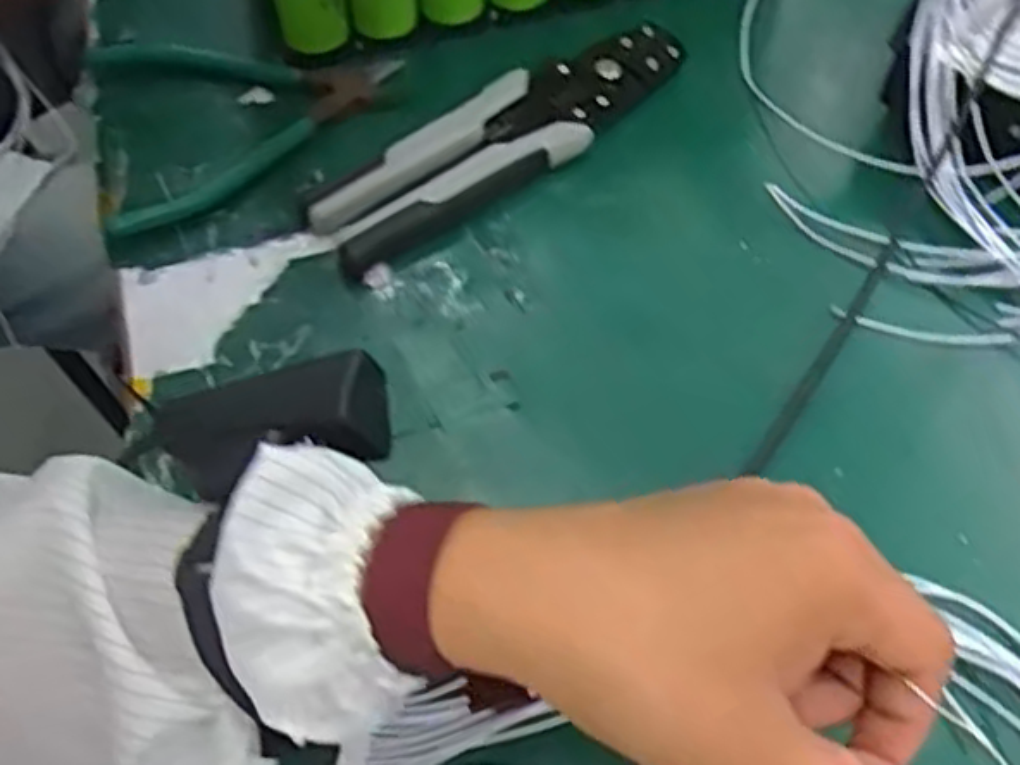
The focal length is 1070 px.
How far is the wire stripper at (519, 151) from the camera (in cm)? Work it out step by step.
Edge pixels: (324, 234), (672, 34)
True size across the line of sight ≈ 18.4 cm
Size in pixels = √((672 - 324)² + (234 - 34)²) = 401 px
Depth = focal length × true size / size in pixels = 1070 × 18.4 / 401 = 49.1 cm
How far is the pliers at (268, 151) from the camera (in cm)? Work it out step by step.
Edge pixels: (106, 230), (402, 61)
True size across the line of sight ≈ 15.5 cm
Size in pixels = √((402 - 106)² + (230 - 61)²) = 341 px
Depth = focal length × true size / size in pixels = 1070 × 15.5 / 341 = 48.6 cm
